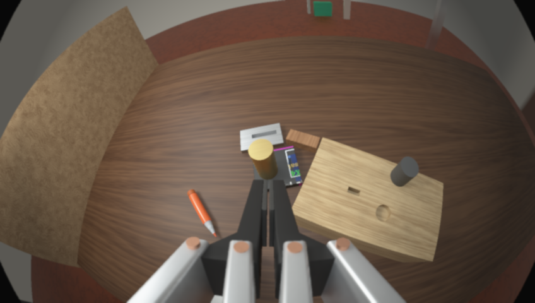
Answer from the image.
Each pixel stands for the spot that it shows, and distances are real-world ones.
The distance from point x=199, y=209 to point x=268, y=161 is 13.8 centimetres.
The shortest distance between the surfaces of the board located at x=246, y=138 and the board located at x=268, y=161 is 1.2 centimetres.
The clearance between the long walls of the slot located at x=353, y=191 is 0.7 centimetres.
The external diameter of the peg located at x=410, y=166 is 2.5 centimetres.
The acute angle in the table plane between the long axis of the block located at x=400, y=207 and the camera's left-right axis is 28 degrees.
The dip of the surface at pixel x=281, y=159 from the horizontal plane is 0 degrees.
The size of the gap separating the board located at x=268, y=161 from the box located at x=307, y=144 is 0.6 centimetres.
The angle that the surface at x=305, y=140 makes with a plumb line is 89 degrees.
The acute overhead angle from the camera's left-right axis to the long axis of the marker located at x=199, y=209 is 52 degrees.
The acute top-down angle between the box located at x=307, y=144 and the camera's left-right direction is 25 degrees.
